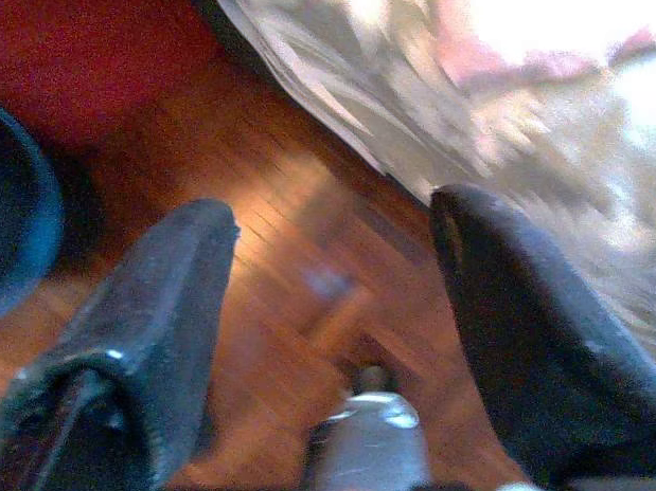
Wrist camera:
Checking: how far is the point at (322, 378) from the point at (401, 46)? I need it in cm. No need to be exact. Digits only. 53
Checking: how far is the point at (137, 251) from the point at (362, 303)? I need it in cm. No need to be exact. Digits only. 61
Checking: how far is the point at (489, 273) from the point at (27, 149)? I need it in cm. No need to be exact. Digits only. 63
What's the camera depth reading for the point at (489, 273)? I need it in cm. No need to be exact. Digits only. 7
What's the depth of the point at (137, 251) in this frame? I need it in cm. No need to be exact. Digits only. 7
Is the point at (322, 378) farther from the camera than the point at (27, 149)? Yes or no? Yes
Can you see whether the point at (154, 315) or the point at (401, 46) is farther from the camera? point at (401, 46)
